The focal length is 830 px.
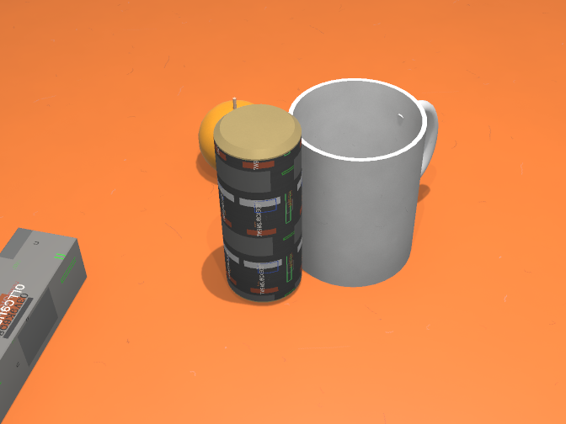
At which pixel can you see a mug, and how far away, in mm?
(360, 193), 517 mm

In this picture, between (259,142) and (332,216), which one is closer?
(259,142)

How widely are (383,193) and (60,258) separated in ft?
0.709

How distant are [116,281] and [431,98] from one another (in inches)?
13.10

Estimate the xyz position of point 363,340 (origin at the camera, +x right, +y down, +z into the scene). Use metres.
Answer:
(0.053, 0.085, 0.543)

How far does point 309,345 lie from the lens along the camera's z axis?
541 millimetres

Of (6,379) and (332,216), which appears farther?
(332,216)

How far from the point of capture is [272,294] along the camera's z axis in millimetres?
558

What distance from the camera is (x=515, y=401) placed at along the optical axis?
0.506 meters

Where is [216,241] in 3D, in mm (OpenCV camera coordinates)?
(-50, 22, 612)

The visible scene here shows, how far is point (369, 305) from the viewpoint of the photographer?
0.564 metres

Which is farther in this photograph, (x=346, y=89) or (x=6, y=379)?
(x=346, y=89)

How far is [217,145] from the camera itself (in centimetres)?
48.7

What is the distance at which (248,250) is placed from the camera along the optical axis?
53.0 cm

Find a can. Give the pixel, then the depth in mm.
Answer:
[260, 200], 499 mm

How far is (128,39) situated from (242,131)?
14.90 inches

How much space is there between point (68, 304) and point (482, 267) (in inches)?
11.44

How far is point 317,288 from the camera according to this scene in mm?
576

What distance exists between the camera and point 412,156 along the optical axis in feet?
1.691
